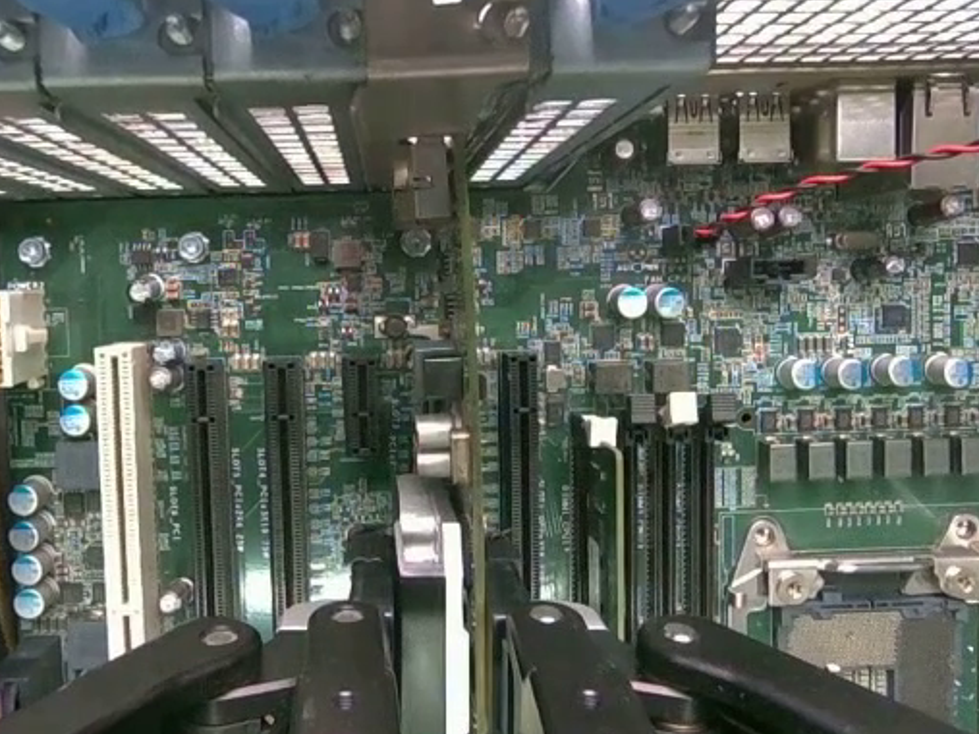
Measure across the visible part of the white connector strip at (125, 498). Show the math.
Physical size ~ 1.4 cm
Endpoints: (101, 500), (155, 497)
Size in the image = sqrt((155 - 101)**2 + (500 - 497)**2) = 54 px
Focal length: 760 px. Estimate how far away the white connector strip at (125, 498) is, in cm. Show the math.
Depth = focal length * physical size / size in the image = 760 * 1.4 / 54 = 19.7 cm
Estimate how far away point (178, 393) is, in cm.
20.1
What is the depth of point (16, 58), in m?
0.091
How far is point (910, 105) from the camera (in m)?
0.175
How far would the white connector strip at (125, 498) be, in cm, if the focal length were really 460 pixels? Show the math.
Depth = focal length * physical size / size in the image = 460 * 1.4 / 54 = 11.9 cm
